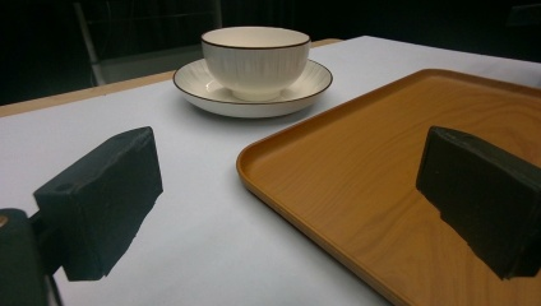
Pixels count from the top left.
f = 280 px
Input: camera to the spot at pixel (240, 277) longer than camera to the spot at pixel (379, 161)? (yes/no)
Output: No
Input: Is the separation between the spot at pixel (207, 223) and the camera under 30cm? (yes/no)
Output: Yes
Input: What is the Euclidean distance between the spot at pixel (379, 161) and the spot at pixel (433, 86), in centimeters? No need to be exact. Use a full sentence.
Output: Measured in 3D, the distance from the spot at pixel (379, 161) to the spot at pixel (433, 86) is 23cm.
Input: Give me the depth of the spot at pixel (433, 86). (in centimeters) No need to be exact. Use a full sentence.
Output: Relative to the camera, the spot at pixel (433, 86) sits at a depth of 38cm.
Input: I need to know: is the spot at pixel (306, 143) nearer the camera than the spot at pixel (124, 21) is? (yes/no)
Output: Yes
